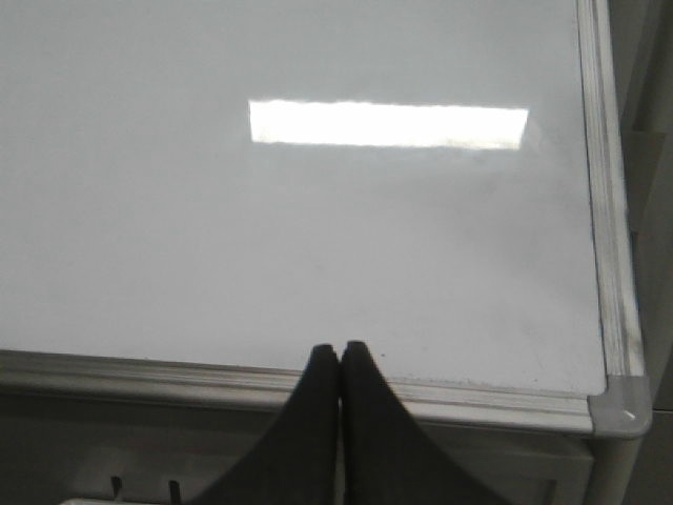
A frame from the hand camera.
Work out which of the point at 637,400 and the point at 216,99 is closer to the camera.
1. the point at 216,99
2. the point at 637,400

2

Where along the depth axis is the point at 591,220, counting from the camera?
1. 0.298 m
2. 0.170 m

1

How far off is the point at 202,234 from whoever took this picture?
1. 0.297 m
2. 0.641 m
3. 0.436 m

1

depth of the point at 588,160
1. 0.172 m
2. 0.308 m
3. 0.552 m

2

